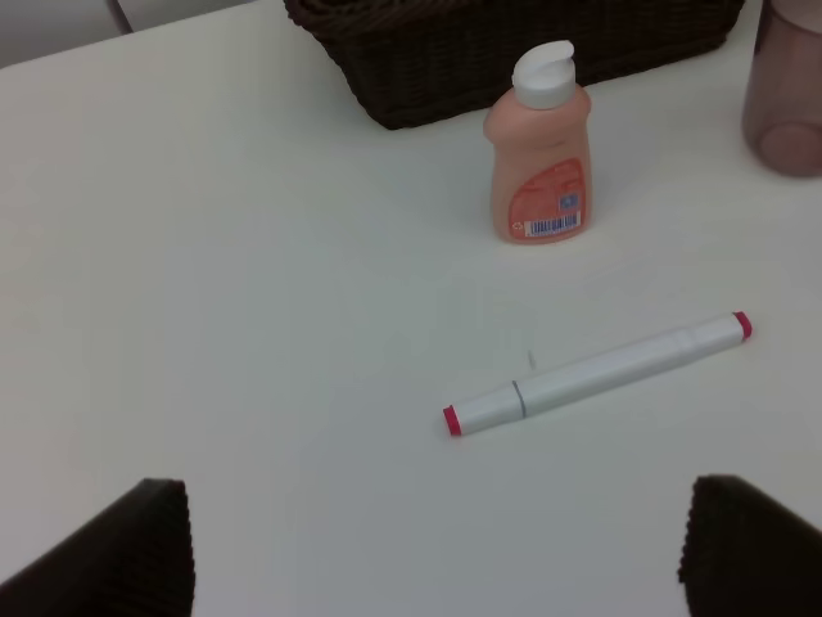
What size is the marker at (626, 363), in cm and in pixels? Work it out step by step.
True size ≈ 15.6 cm
Edges: (447, 424), (750, 322)
Apparent size = √((750 - 447)² + (424 - 322)²) = 320 px
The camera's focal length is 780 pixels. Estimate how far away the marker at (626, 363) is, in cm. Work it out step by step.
Distance = focal length × true size / apparent size = 780 × 15.6 / 320 = 38.0 cm
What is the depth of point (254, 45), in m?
0.579
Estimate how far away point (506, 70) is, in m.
0.484
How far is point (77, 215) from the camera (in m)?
0.501
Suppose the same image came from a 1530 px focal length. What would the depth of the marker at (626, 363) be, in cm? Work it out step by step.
Distance = focal length × true size / apparent size = 1530 × 15.6 / 320 = 74.6 cm
